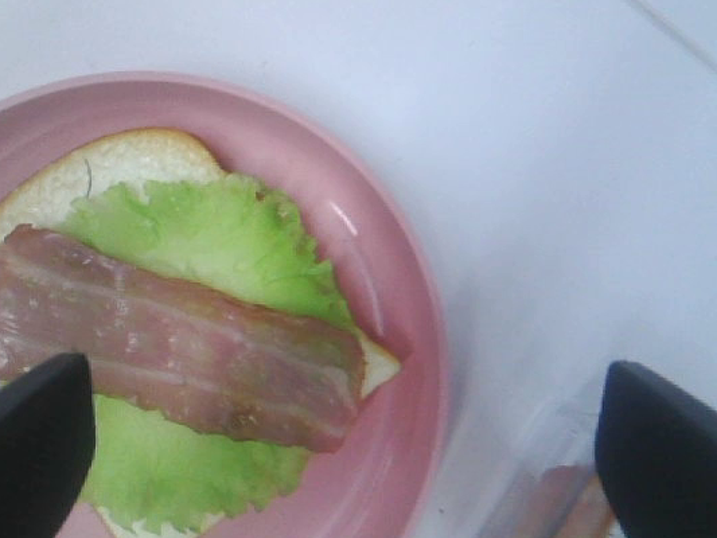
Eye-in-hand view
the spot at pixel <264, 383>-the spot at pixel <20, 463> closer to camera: The spot at pixel <20, 463>.
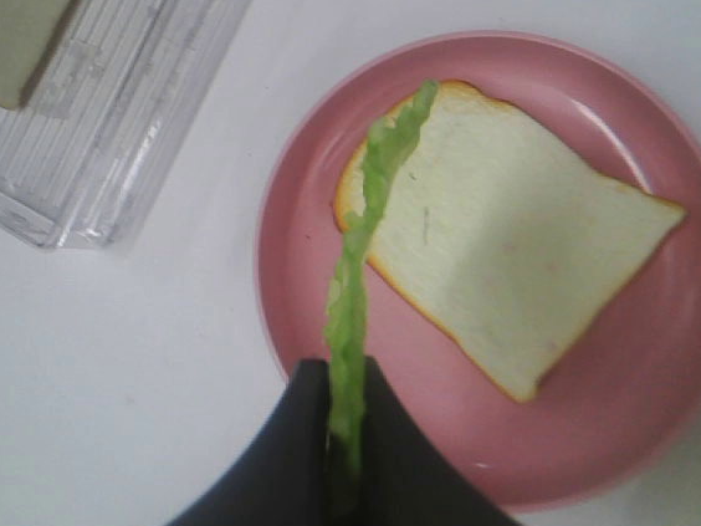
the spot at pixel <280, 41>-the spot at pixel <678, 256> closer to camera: The spot at pixel <678, 256>.
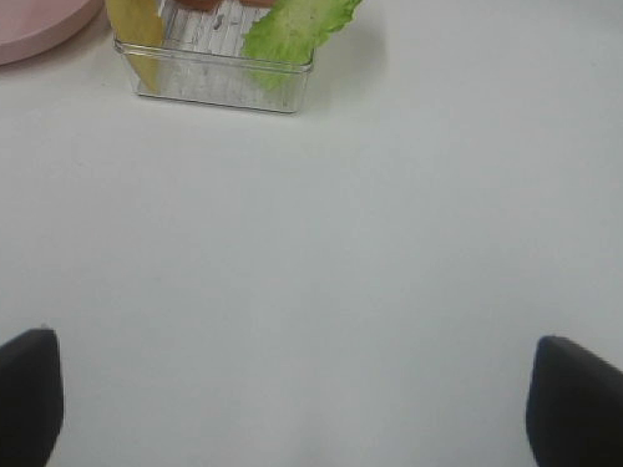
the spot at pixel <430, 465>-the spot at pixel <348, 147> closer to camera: The spot at pixel <430, 465>.
